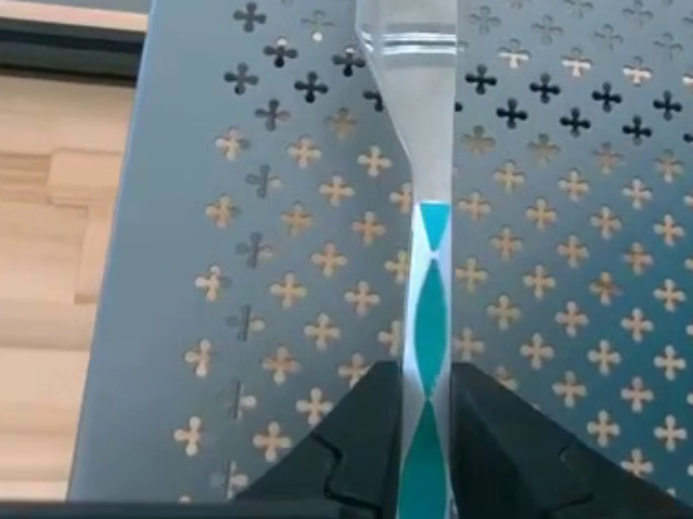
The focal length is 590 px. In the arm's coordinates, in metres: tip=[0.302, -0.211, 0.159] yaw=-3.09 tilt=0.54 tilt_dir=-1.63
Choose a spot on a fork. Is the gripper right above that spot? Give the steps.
Fork: pixel (423, 326)
Spot straight below the gripper: (434, 383)
Gap right in the image ≈ -0.002 m
Gap up in the image ≈ 0.011 m
Image right, in the arm's axes = (cos(yaw), sin(yaw)) = (cos(-3.09), sin(-3.09)) = (-0.999, -0.052)
Image up, in the arm's axes = (-sin(yaw), cos(yaw)) = (0.052, -0.999)
Move = gap right × image right + gap up × image up = -0.002 × (-0.999, -0.052) + 0.011 × (0.052, -0.999) = (0.003, -0.011) m
Goal = tip + move = (0.302, -0.211) + (0.003, -0.011) = (0.305, -0.222) m
Length of the move = √(0.003² + (-0.011)²) = 0.011 m
Lined up (within 0.02 m)? 0.011 < 0.02, so yes
